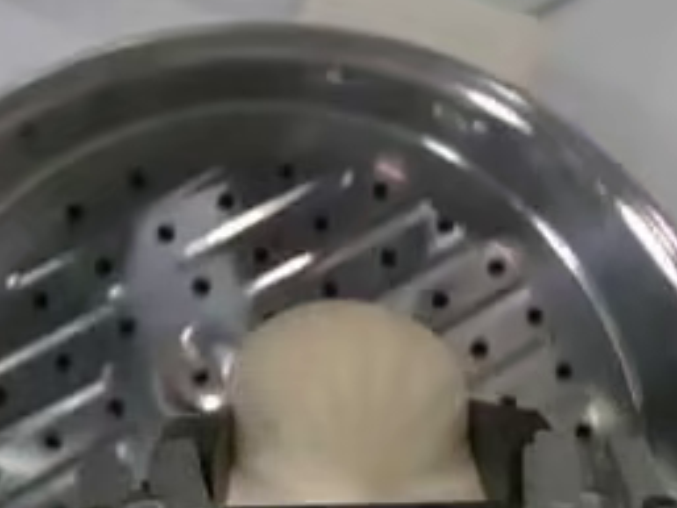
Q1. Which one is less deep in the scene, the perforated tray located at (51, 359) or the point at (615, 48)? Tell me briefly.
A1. The perforated tray located at (51, 359), I think.

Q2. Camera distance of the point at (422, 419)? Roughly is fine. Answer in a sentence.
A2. Its depth is about 24 cm.

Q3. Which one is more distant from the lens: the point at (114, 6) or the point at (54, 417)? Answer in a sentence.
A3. My answer is the point at (114, 6).

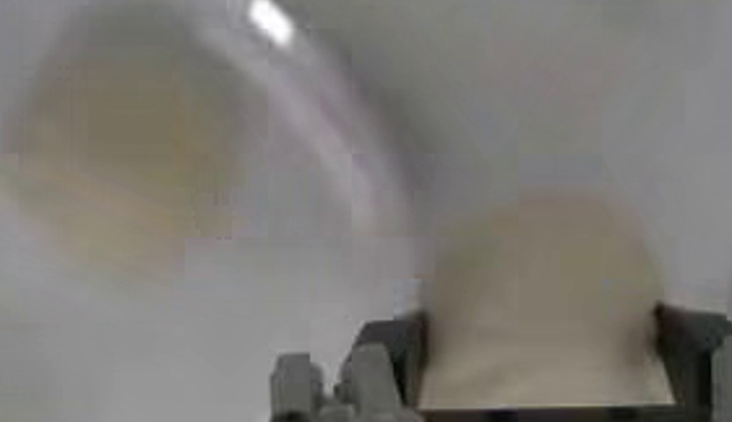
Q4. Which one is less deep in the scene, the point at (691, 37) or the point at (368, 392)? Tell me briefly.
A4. The point at (368, 392), I think.

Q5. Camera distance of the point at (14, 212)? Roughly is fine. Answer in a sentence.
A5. Its depth is about 36 cm.

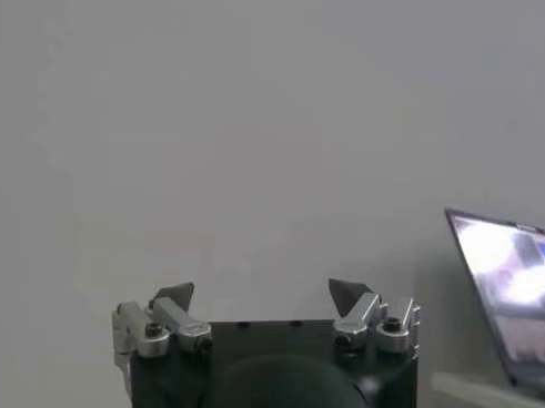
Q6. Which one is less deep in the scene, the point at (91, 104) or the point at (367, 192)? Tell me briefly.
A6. The point at (91, 104), I think.

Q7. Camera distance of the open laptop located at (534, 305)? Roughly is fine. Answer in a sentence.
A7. Its depth is about 52 cm.

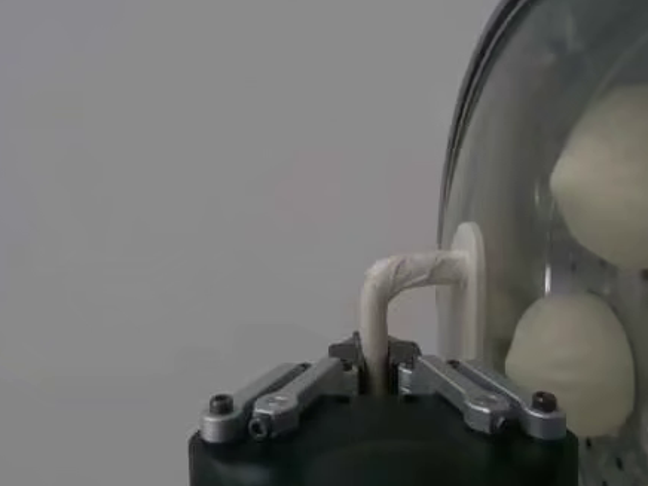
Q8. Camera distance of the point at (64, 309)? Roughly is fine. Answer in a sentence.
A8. Its depth is about 43 cm.

